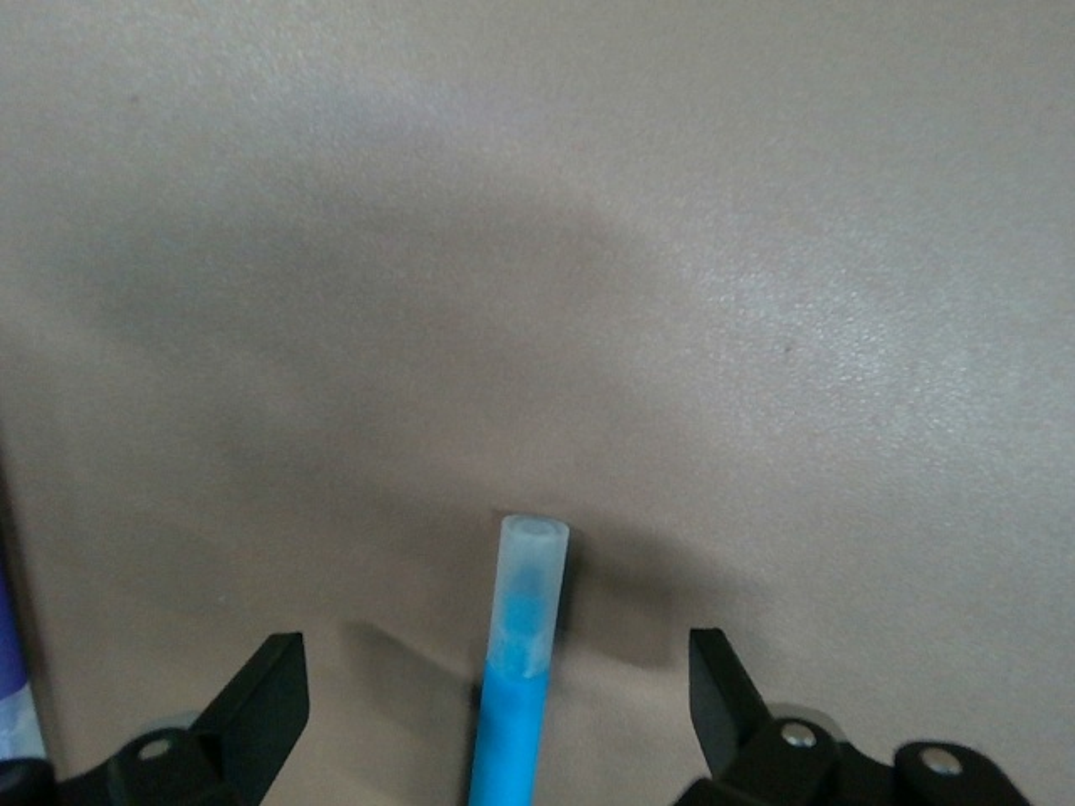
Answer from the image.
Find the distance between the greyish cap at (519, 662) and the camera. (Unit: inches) It's roughly 6 inches from the lens.
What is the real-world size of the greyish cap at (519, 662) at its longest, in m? I'd put the greyish cap at (519, 662) at 0.03 meters.
